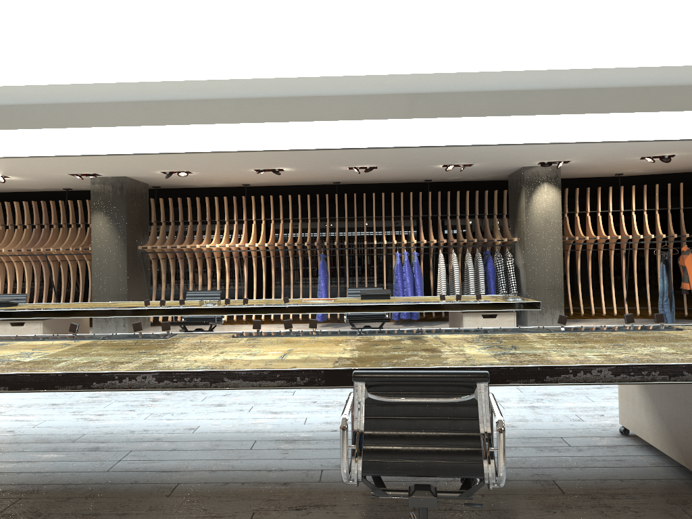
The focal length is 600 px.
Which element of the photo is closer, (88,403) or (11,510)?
(11,510)

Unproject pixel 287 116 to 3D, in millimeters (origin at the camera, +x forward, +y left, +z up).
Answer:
(5581, 544, 1235)

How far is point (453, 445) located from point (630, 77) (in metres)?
4.28

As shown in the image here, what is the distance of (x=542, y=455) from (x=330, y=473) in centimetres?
135

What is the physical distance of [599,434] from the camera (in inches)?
163

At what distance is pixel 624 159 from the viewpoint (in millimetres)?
9781

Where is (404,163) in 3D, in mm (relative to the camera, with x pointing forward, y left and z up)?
(9745, -951, 1399)

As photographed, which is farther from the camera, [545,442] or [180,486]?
[545,442]

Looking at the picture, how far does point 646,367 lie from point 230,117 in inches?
165

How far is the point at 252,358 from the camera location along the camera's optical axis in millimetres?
3126

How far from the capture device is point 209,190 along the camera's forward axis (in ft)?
46.0

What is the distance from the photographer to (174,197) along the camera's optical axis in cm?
1551

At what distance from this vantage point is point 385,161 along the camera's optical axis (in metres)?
9.57

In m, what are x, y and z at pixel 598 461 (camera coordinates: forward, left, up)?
(3.61, -1.52, -1.28)

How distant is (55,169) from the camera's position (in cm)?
964

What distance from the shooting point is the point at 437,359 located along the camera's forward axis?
2973mm

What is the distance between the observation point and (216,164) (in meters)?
9.49

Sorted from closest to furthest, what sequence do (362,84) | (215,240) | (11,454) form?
1. (11,454)
2. (362,84)
3. (215,240)

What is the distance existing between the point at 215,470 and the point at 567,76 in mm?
4166

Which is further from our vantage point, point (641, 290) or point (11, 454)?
point (641, 290)

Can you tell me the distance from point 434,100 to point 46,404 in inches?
176

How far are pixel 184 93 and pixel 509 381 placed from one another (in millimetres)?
4008

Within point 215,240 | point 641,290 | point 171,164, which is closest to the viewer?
point 171,164
